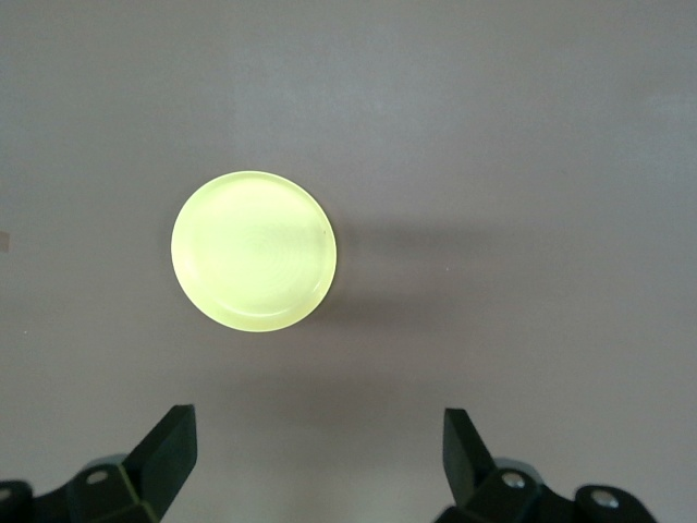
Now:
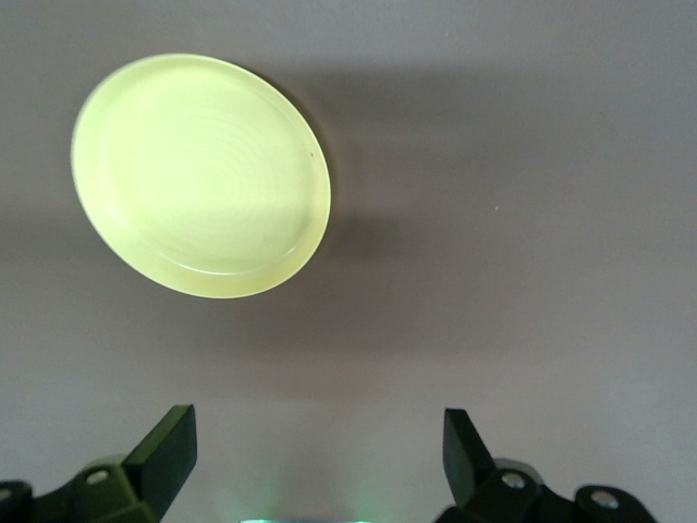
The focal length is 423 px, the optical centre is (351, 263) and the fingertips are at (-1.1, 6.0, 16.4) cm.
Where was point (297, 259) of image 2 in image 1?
[309, 305]
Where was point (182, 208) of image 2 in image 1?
[233, 266]
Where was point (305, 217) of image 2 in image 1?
[317, 274]
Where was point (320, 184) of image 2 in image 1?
[329, 252]
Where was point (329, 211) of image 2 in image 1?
[334, 271]
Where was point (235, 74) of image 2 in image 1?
[282, 183]
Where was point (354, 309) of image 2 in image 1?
[348, 348]
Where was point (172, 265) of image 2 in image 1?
[219, 305]
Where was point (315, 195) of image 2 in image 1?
[325, 259]
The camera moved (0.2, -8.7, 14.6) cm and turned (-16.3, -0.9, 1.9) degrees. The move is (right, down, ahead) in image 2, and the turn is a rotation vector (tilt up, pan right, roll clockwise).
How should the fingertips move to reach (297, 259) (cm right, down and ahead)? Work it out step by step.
Same point in image 1: (309, 305)
Lens distortion: small
Without the rotation = (309, 305) rotated by (16.3, 0.9, -1.9) degrees = (315, 185)
Disparity in y = 185 - 259 = -74 px
Pixels from centre = 185 - 263 = -78 px
Depth = (focal length * move down - pixels from centre * move ahead) / disparity = (423 * (-8.7) - (-78) * 14.6) / (-74) = (-3680.1 - (-1138.8)) / (-74) = -2541.3 / (-74) = 34.3 cm
Right of the camera = (x - centre x) * depth / focal length = (297 - 351) * 34.3 / 423 = -4.4 cm
Down from the camera = (y - centre y) * depth / focal length = (259 - 263) * 34.3 / 423 = -0.3 cm
From the fingertips = (right, down, depth) - fingertips = (-4.4, -0.3, 34.3) - (-1.1, 6.0, 16.4) = (-3.3, -6.3, 17.9) cm
If I closed now, would that point be between the fingertips? no
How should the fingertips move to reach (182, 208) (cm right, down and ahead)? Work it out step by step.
Same point in image 1: (233, 266)
Lens distortion: small
Without the rotation = (233, 266) rotated by (16.3, 0.9, -1.9) degrees = (234, 147)
Disparity in y = 147 - 208 = -61 px
Pixels from centre = 147 - 263 = -116 px
Depth = (focal length * move down - pixels from centre * move ahead) / disparity = (423 * (-8.7) - (-116) * 14.6) / (-61) = (-3680.1 - (-1693.6)) / (-61) = -1986.5 / (-61) = 32.6 cm
Right of the camera = (x - centre x) * depth / focal length = (182 - 351) * 32.6 / 423 = -13.0 cm
Down from the camera = (y - centre y) * depth / focal length = (208 - 263) * 32.6 / 423 = -4.2 cm
From the fingertips = (right, down, depth) - fingertips = (-13.0, -4.2, 32.6) - (-1.1, 6.0, 16.4) = (-11.9, -10.2, 16.2) cm
If I closed now, would that point be between the fingertips? no
